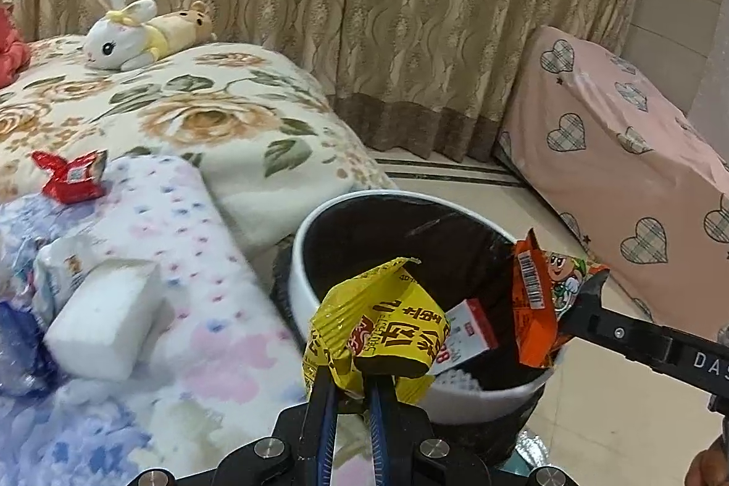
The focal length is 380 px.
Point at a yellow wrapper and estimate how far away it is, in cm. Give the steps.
Pixel: (374, 323)
Endpoints: (312, 317), (446, 336)
Apparent size = √((446 - 312)² + (336 - 317)²) = 135 px
Real size ≈ 4.1 cm
Depth = focal length · real size / apparent size = 380 · 4.1 / 135 = 11.5 cm
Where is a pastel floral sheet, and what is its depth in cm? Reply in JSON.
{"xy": [255, 122], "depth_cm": 44.0}
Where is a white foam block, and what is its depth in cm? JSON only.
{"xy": [97, 335], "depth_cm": 16.0}
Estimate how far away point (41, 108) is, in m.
0.393
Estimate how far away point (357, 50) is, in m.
1.356
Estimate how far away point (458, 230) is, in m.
0.328
